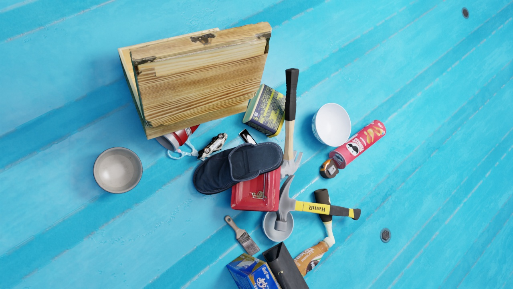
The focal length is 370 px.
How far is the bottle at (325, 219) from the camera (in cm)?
121.0
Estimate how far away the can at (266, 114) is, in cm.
113.5
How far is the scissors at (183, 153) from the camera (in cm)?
105.3
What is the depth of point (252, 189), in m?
1.01
